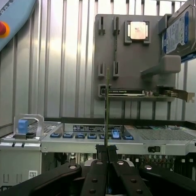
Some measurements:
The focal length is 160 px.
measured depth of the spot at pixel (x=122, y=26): 15.8 inches
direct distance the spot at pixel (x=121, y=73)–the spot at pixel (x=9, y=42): 11.4 inches
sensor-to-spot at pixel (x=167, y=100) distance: 16.3 inches
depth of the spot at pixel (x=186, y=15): 11.6 inches
